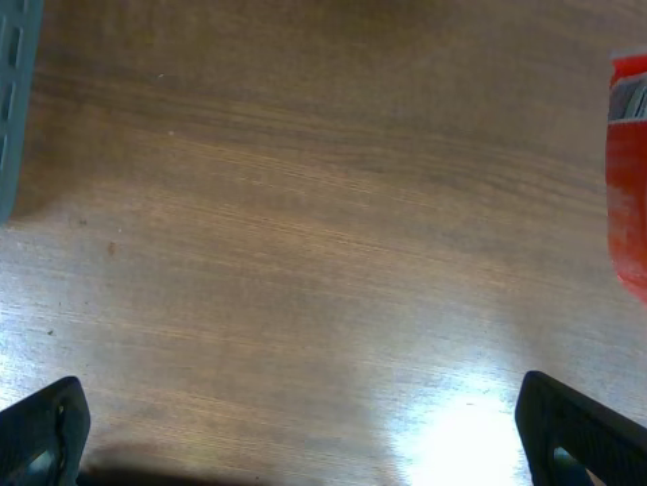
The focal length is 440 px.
Point (231,70) lies at roughly 35.4 cm from the camera.
The vector from point (231,70) to point (324,419) has a length of 31.5 cm.
Point (324,419) appears at a camera distance of 40.1 cm.
Measured in 3D, the distance from point (543,47) to point (413,317) is 25.7 cm.
A string stretched from point (419,259) to point (74,421) would measure 33.2 cm.
From the viewpoint of this photo, point (543,47) is 37.7 cm away.
From where the picture was taken, point (419,259) is about 39.1 cm away.
The z-distance from the camera to point (74,421) is 8.8 cm.
